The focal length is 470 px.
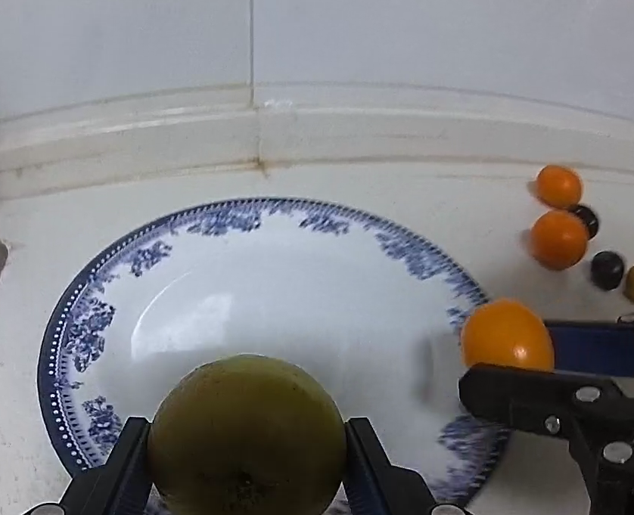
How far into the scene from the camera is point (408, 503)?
0.265 ft

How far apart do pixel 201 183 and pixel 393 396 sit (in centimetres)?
21.5

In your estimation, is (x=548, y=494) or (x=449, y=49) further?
(x=449, y=49)

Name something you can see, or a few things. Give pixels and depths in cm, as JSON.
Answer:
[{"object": "blue-patterned white plate", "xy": [411, 250], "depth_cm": 26.6}, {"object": "large green fruit", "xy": [249, 447], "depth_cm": 9.1}, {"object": "orange", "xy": [508, 333], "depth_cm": 14.6}]

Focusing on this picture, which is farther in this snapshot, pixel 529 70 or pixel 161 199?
pixel 529 70

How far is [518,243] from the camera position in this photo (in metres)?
0.312

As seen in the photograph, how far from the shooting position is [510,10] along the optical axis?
34.3 cm

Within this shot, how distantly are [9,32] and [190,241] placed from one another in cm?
20.6

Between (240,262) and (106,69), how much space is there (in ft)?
0.588

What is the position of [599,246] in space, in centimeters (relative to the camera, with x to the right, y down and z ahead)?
(23.0, -1.5, 32.7)

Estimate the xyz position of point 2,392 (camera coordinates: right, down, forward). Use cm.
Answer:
(-14.4, 6.0, 17.2)

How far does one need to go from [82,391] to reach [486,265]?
24.2cm

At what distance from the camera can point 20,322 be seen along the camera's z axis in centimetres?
20.8

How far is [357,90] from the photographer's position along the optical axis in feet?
1.176

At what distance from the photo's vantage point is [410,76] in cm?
36.4

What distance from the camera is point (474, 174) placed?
15.35 inches

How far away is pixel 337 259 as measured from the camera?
26.3cm

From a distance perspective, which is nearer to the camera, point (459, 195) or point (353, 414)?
point (353, 414)
